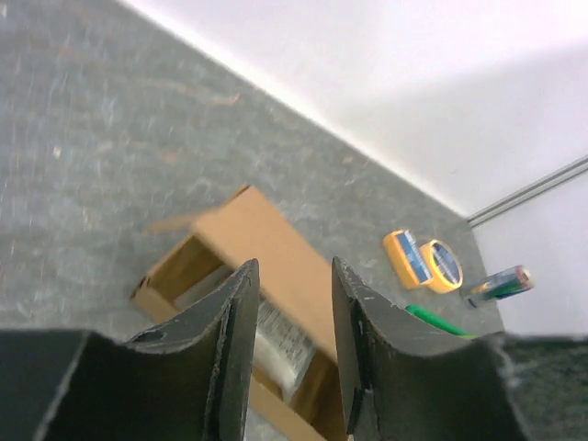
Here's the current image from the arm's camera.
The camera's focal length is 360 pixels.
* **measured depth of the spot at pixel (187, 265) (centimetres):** 39
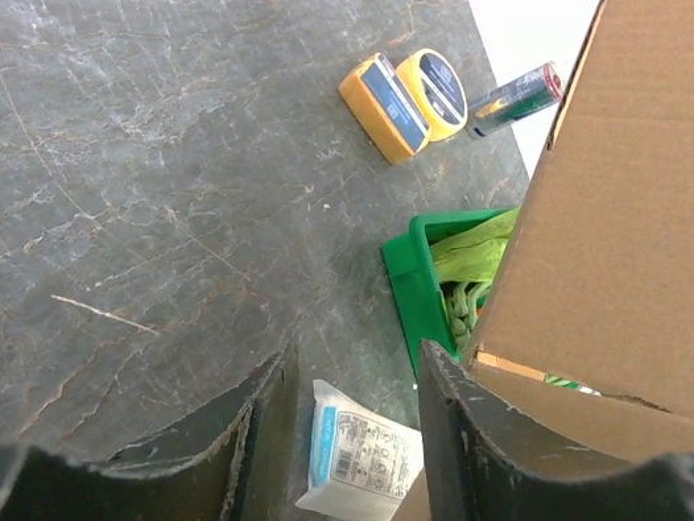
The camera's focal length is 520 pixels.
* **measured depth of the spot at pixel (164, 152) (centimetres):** 39
